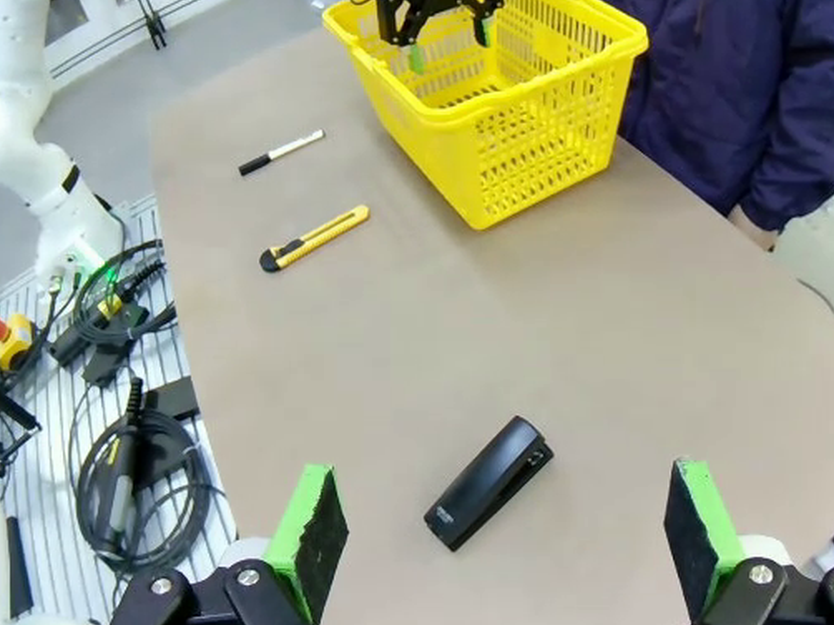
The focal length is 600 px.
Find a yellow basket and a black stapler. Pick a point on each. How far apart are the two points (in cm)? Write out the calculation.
Yellow basket: at (505, 123), depth ≈ 55.5 cm
Black stapler: at (509, 461), depth ≈ 45.0 cm
Difference across the image ≈ 28.7 cm
Depth difference = 55.5 - 45.0 = 10.5 cm
Total distance = sqrt(difference across the image^2 + depth difference^2) = sqrt(28.7^2 + 10.5^2) = 30.6 cm
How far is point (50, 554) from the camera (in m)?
0.609
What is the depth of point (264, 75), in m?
1.007
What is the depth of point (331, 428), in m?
0.541
